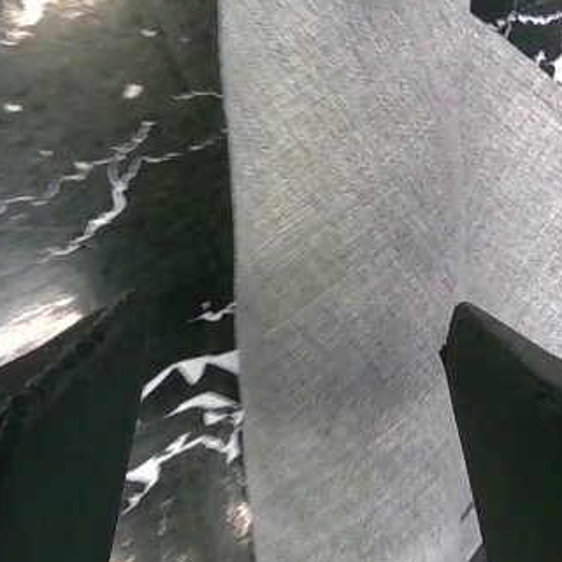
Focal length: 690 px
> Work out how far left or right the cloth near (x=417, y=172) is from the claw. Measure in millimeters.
31 millimeters right.
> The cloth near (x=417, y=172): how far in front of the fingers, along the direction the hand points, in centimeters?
Roughly 3.6 centimeters.
